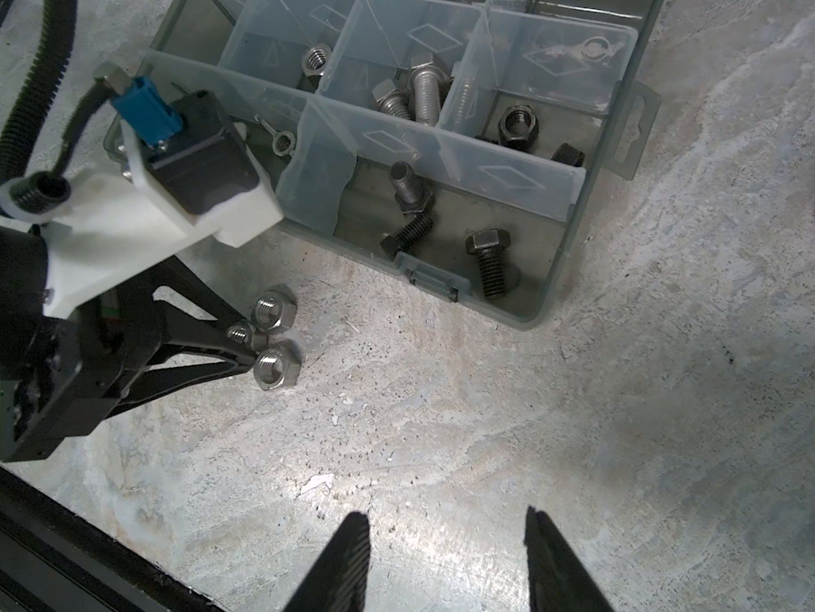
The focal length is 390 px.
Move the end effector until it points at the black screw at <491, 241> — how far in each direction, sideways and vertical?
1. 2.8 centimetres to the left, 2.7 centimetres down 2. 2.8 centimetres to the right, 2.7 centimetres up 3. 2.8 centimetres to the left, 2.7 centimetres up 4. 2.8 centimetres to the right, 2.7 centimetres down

2.

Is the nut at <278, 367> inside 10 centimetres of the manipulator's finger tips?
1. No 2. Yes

1.

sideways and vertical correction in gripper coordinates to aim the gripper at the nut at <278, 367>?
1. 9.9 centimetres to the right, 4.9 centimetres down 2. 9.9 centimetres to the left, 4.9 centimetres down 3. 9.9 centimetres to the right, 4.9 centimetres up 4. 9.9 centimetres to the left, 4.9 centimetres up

2.

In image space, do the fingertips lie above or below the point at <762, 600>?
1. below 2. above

2.

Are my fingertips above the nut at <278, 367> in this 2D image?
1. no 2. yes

1.

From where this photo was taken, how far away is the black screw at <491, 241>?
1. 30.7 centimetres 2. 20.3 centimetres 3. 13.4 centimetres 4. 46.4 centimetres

2.

